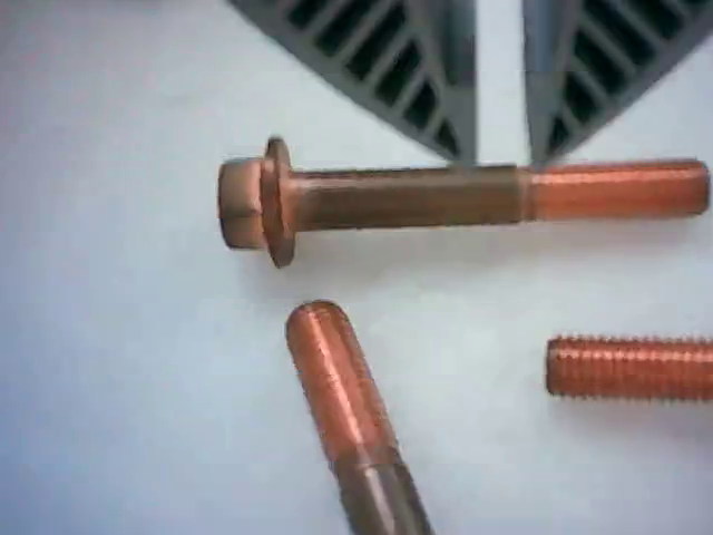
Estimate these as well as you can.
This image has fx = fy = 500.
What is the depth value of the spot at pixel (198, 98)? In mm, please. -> approx. 172 mm
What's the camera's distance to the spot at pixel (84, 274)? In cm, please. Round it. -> approx. 20 cm
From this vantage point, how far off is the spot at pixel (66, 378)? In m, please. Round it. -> approx. 0.22 m
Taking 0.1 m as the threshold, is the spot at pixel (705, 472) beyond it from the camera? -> yes
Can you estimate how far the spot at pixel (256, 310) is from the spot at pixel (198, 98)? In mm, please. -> approx. 84 mm
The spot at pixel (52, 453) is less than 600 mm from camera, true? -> yes
